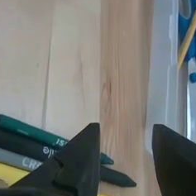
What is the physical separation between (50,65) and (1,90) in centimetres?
4.0

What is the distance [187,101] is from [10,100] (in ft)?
0.55

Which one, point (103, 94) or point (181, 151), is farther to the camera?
point (103, 94)

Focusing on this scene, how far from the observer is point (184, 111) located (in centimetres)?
25.7

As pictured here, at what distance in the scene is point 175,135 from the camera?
92 mm

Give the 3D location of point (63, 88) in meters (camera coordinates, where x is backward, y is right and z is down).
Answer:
(-0.191, -0.024, -0.007)

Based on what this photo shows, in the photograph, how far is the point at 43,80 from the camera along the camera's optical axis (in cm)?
18.3

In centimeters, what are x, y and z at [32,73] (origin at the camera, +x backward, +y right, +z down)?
(-17.9, -4.3, -1.6)

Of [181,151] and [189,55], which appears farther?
[189,55]

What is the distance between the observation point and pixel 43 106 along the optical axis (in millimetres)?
179

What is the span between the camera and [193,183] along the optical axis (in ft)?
0.23

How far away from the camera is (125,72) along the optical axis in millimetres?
229

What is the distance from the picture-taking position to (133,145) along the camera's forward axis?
8.55 inches

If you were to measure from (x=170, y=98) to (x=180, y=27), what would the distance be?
0.10 meters

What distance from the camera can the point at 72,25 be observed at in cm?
20.7

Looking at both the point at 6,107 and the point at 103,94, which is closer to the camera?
the point at 6,107

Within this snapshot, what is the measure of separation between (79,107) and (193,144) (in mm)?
119

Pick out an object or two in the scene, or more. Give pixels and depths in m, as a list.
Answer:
- yellow pencil [195, 23]: 0.269 m
- green pen [47, 138]: 0.168 m
